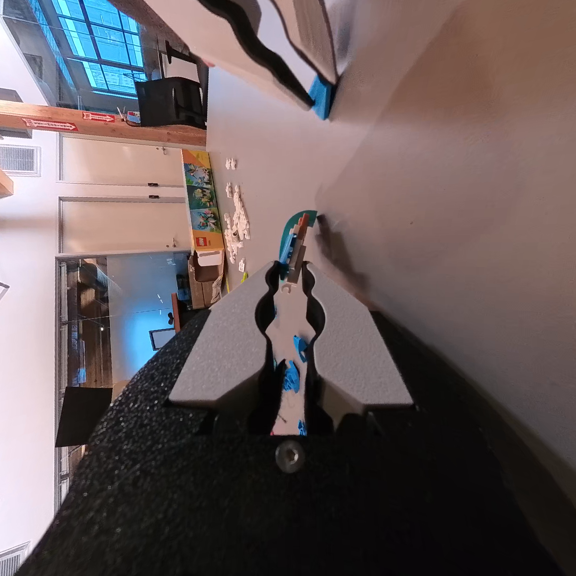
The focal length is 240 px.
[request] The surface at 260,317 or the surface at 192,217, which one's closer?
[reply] surface at 260,317
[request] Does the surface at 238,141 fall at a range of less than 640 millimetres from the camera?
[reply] yes
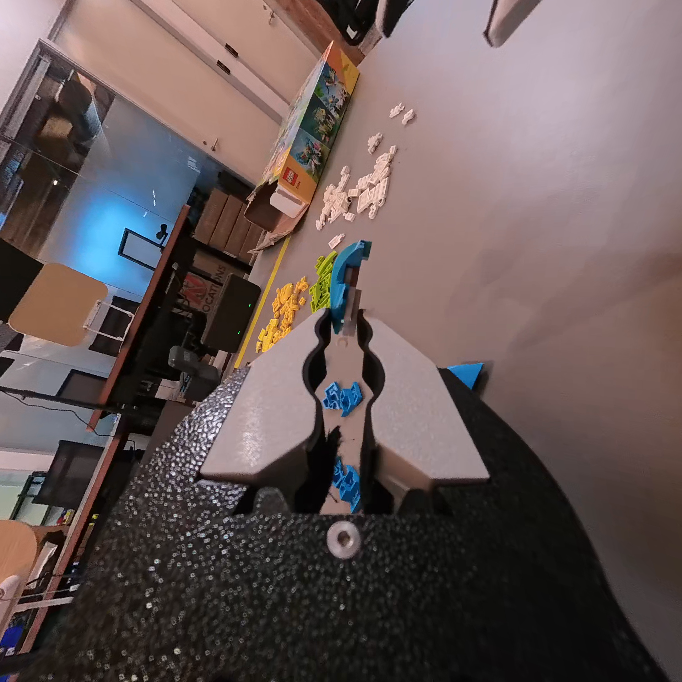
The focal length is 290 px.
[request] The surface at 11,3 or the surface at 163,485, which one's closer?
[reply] surface at 163,485
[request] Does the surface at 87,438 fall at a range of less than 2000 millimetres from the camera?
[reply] no
